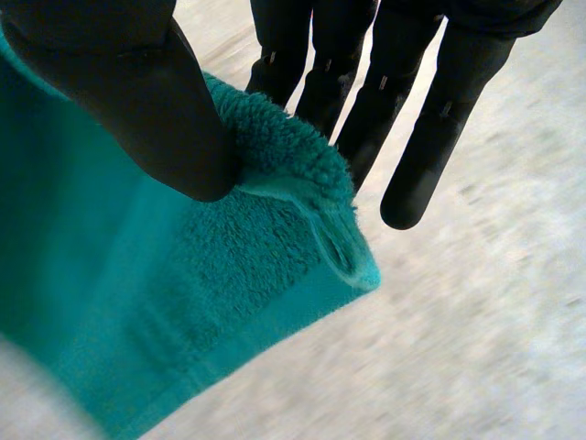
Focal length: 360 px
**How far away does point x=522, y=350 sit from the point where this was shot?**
495 millimetres or so.

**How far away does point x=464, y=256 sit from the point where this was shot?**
496 millimetres or so.

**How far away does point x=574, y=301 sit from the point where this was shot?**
507 millimetres or so.

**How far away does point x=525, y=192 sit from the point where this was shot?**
510 millimetres or so.

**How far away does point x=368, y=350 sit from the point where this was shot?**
472 millimetres or so.

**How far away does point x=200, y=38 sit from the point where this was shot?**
467 millimetres or so.

